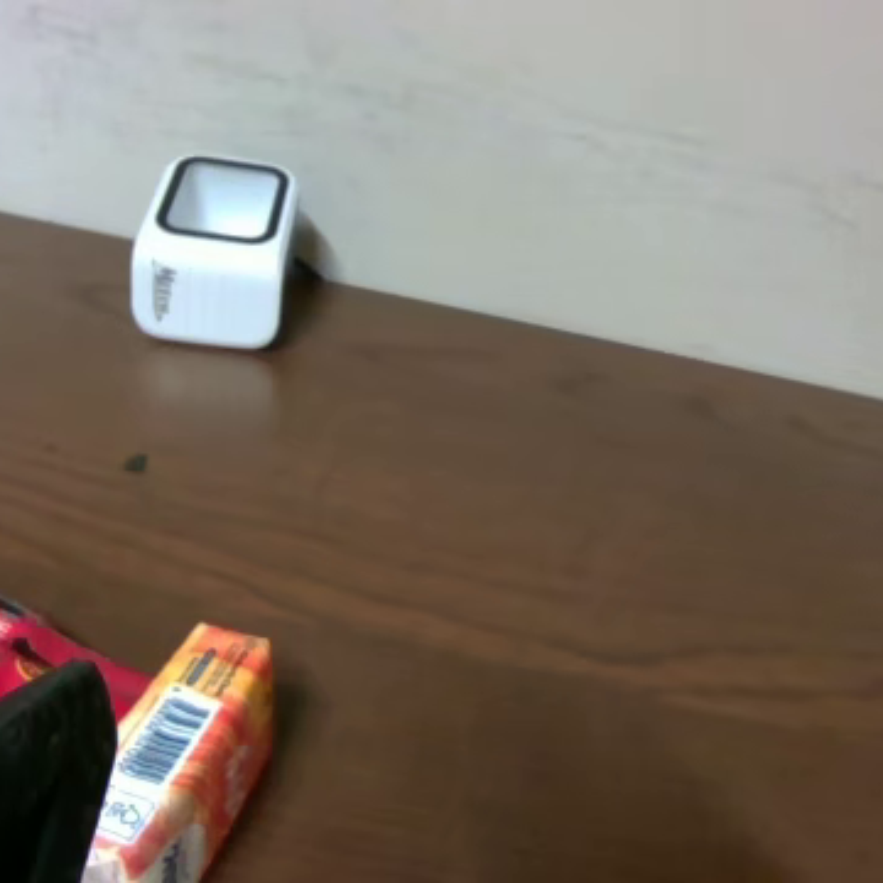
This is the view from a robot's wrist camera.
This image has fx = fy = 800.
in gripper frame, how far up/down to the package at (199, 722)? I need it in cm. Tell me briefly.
The gripper should go 8.7cm down.

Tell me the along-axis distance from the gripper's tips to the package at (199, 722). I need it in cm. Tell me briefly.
About 9.0cm, forward only.

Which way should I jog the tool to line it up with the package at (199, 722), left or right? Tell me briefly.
That's left.

